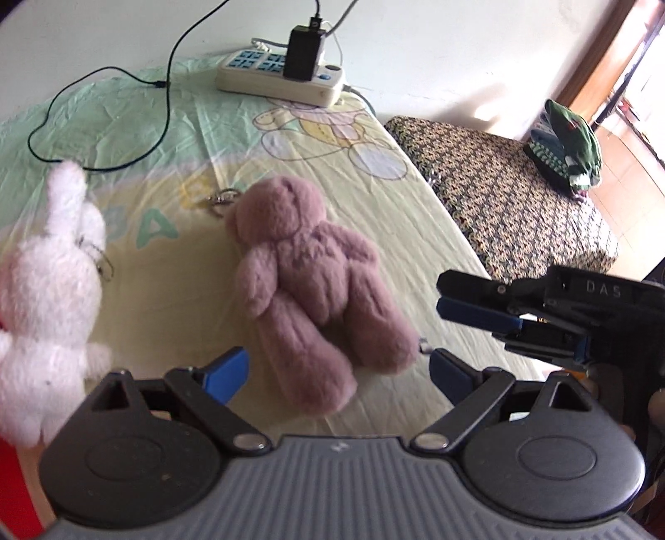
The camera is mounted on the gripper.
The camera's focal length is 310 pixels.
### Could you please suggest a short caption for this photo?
Gripper above plush toys on a table

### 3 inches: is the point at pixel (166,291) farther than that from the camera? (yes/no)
Yes

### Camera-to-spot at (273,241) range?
7.0 inches

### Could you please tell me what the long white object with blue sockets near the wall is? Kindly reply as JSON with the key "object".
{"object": "power strip"}

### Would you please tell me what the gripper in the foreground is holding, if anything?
Nothing

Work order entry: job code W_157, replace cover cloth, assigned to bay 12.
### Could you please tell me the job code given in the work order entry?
The job code is W_157.

